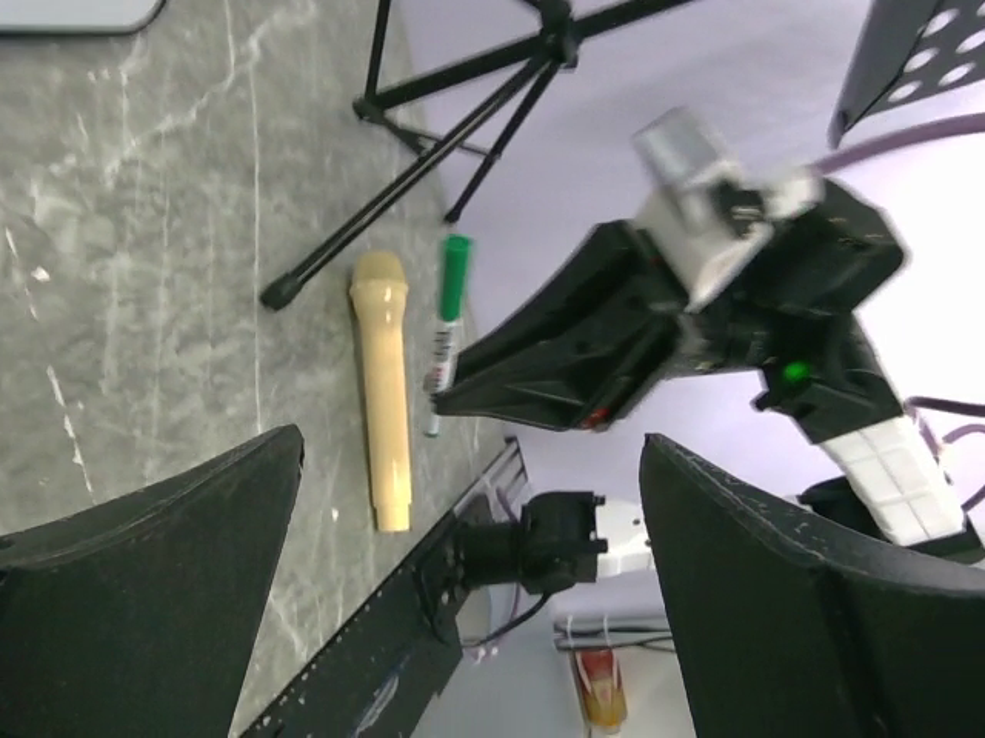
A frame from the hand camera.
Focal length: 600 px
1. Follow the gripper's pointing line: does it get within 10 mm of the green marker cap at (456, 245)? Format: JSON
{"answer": false}
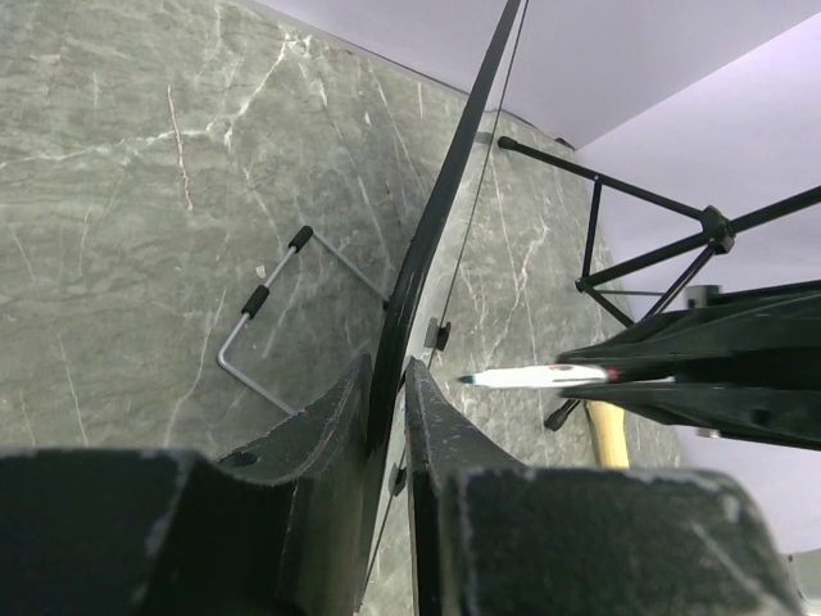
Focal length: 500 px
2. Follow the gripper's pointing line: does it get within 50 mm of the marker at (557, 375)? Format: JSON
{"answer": false}
